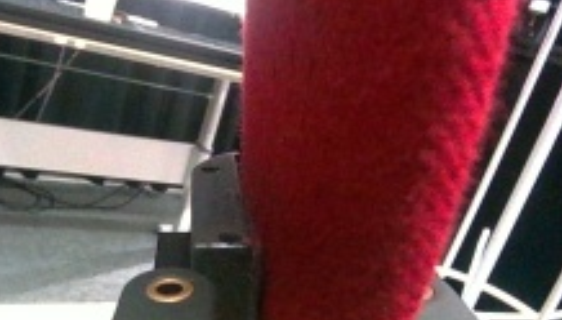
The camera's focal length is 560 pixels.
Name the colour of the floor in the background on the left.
Grey
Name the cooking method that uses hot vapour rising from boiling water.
Steaming
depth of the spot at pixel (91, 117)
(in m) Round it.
Around 1.9 m.
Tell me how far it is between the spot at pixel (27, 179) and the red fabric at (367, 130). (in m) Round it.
Around 2.2 m, point to point.
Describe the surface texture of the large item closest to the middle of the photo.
It has a soft, fuzzy surface like fleece or felt.
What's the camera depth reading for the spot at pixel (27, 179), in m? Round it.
About 2.1 m.
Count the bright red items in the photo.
There is one bright red item.
